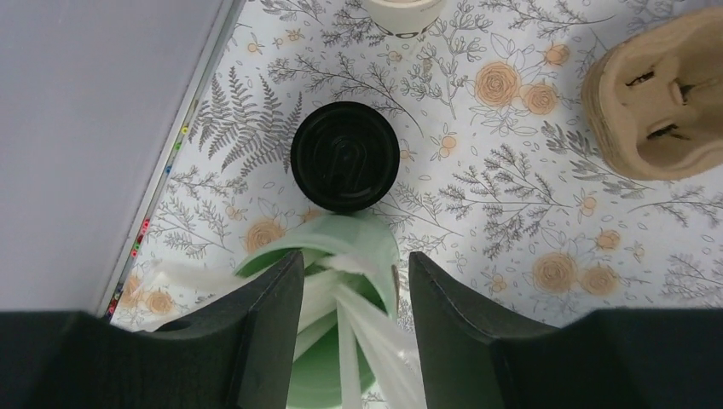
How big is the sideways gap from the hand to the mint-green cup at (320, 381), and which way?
The TCP must translate sideways to align with the mint-green cup at (320, 381), by 2.5 centimeters left.
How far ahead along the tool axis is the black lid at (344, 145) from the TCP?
Ignoring sideways offset, the black lid at (344, 145) is ahead of the fingertips along the gripper's pointing direction by 15.3 centimeters.
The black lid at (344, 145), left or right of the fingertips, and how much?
The left/right gap between the gripper fingers and the black lid at (344, 145) measures 1.3 centimeters left.
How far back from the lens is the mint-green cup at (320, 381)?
The picture puts the mint-green cup at (320, 381) at a depth of 23.0 centimeters.
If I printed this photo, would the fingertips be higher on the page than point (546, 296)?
Yes.
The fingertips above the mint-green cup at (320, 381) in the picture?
Yes.
